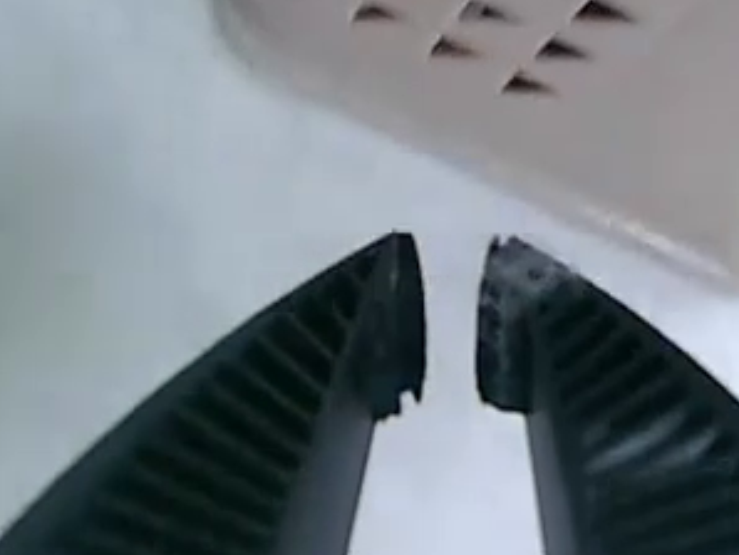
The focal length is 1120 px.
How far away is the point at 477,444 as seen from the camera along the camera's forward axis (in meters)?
0.23

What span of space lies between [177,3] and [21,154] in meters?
0.05

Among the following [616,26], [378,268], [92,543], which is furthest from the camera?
[616,26]

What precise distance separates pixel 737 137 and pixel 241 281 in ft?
0.35

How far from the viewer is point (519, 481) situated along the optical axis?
9.19 inches

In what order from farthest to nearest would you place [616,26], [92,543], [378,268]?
[616,26]
[378,268]
[92,543]

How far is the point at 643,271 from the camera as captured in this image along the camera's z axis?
26.2 cm

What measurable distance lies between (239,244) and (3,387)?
5.1 centimetres

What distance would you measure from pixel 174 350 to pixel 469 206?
74 mm

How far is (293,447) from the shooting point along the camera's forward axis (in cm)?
10.9

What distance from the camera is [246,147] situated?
0.798ft

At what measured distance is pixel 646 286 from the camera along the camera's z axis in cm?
26.1

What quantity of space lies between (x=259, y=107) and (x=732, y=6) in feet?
0.35

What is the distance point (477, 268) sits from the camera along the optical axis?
0.25 meters

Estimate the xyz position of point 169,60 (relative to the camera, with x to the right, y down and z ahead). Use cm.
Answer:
(-4.3, -4.7, 24.6)

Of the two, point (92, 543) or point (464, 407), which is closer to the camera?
point (92, 543)

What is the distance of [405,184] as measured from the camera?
252 millimetres

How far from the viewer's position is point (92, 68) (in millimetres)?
240

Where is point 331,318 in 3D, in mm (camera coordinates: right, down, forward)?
(-4, 4, 128)

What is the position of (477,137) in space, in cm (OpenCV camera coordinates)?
(2.5, -3.2, 25.6)

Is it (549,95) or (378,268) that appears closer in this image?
(378,268)

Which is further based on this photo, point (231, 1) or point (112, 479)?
point (231, 1)

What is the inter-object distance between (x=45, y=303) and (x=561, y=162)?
0.371ft
